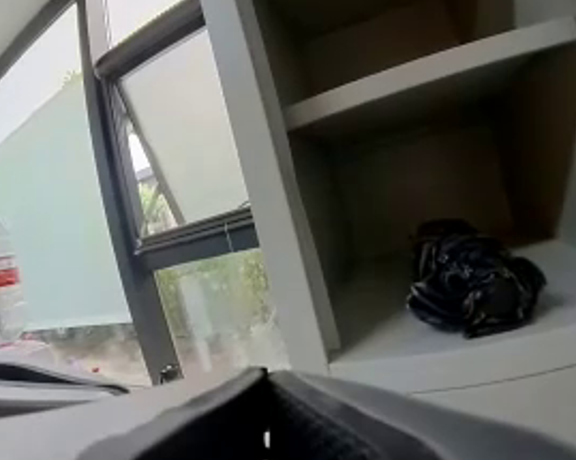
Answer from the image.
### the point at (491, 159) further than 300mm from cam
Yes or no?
yes

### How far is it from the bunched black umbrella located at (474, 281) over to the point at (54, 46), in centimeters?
roughly 217.6cm

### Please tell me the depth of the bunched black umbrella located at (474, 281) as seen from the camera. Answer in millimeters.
208mm.

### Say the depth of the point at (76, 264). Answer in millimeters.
I'd say 1526mm.

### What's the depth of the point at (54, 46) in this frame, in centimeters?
141.4cm, roughly.

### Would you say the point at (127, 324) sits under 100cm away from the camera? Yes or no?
no

